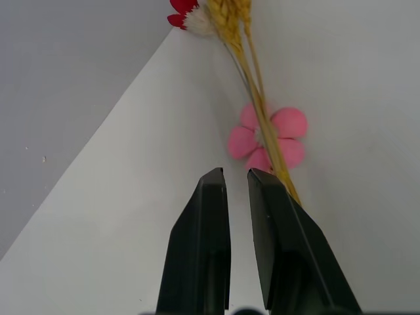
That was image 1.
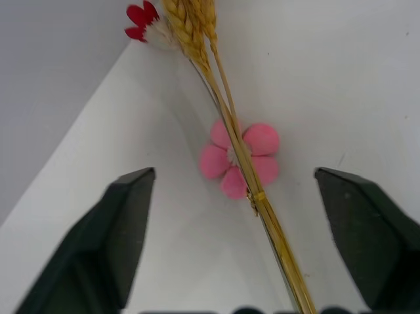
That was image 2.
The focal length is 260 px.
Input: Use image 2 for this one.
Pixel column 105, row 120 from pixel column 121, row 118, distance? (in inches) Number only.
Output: 0.5
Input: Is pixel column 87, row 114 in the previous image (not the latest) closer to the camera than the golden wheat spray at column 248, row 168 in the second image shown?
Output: No
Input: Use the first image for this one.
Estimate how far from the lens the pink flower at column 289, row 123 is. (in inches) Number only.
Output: 6.2
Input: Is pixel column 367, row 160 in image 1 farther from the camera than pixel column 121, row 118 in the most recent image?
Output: No
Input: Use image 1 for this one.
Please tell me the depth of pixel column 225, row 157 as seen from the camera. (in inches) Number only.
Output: 6.8
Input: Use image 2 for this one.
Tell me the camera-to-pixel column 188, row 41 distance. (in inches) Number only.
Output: 5.9
